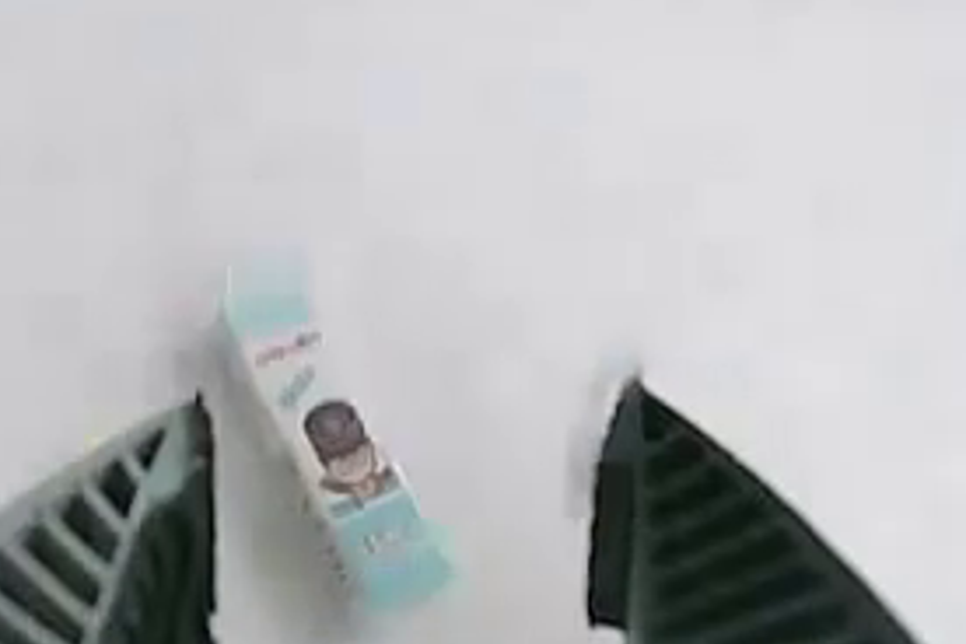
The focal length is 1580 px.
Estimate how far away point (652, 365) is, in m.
0.267
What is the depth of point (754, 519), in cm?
11.5
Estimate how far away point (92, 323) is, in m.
0.254
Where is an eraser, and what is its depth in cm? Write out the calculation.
Pixel: (351, 477)
Endpoints: (242, 269), (411, 599)
Size in the image = √((411 - 242)² + (599 - 269)²) = 371 px
Real size ≈ 5.8 cm
Distance from the camera = focal length × real size / size in the image = 1580 × 5.8 / 371 = 24.7 cm
